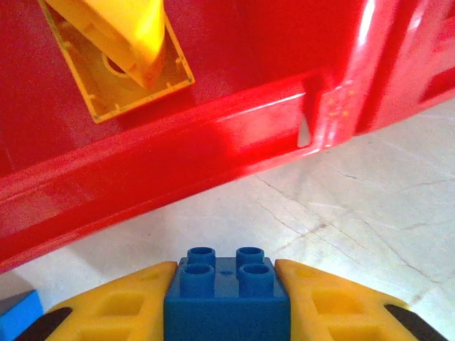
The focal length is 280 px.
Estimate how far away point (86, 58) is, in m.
0.086
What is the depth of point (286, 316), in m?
0.064
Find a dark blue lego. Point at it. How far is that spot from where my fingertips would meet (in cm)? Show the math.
Where the fingertips would meet: at (225, 277), depth ≈ 9.3 cm
Dark blue lego: at (232, 298), depth ≈ 6.6 cm
Forward = object depth - fingertip depth = 6.6 - 9.3 = -2.7 cm
Right of the fingertips ≈ 0.1 cm
Down from the fingertips ≈ -0.5 cm
Straight-line distance = √(forward² + right² + down²) = √((-2.7)² + 0.1² + (-0.5)²) = 2.7 cm
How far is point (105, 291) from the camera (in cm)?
6.9
